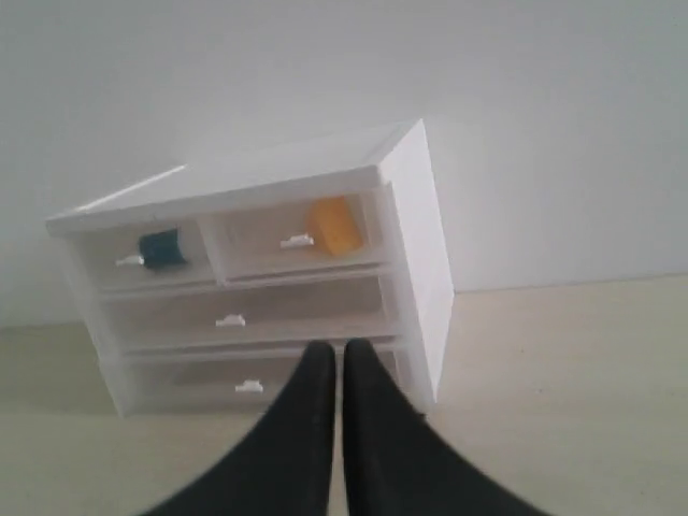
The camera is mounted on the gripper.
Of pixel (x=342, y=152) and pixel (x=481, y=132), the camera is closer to pixel (x=342, y=152).
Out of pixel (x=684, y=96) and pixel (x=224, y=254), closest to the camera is pixel (x=224, y=254).
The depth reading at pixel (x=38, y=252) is 892 mm.
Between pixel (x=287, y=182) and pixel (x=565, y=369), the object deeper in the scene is pixel (x=565, y=369).
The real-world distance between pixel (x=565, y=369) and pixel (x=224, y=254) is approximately 346 mm.
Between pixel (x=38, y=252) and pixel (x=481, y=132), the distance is 735 mm.
